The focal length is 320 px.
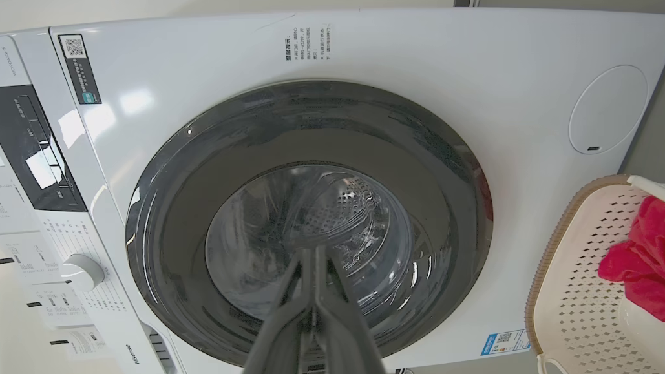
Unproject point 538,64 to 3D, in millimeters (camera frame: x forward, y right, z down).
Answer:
(391, 242, -145)

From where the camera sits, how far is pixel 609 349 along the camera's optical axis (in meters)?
0.470

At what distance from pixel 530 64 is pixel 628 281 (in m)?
0.323

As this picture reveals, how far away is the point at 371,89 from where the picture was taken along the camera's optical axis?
0.353 meters

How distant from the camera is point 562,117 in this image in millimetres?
427

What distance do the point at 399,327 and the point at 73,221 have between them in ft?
1.781

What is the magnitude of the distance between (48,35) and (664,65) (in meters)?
0.736

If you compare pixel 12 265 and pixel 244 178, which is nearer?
pixel 244 178

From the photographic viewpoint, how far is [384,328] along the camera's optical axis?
55.2cm

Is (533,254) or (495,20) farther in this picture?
(533,254)

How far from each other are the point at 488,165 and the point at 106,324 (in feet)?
2.241

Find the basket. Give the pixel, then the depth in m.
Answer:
(583, 307), 0.497 m

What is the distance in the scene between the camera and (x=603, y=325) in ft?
1.618

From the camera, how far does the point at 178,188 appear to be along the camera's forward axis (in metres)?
0.370

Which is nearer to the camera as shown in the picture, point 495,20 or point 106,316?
point 495,20

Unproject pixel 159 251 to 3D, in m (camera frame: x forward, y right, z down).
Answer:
(0.408, -0.232, 0.088)

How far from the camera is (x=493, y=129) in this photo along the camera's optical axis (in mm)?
422

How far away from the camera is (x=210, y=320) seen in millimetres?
474
